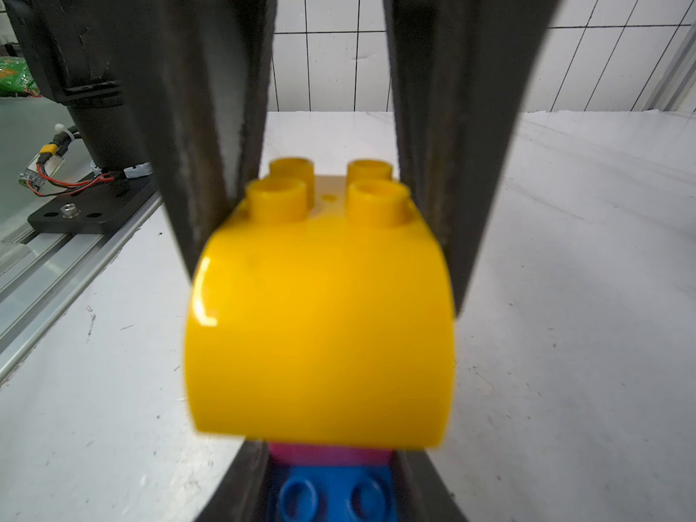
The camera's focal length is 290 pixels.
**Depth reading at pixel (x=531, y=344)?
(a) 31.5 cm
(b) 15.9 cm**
b

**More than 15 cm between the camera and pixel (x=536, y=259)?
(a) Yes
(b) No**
a

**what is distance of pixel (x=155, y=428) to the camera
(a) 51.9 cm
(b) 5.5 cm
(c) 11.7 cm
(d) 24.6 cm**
c

